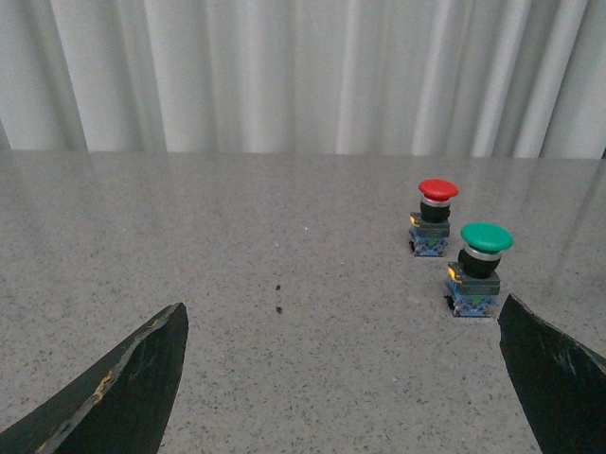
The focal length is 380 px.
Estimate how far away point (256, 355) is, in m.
0.283
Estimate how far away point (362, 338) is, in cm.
29.9
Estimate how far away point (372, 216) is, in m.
0.483
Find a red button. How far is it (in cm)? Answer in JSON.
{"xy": [436, 189], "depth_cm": 36.8}
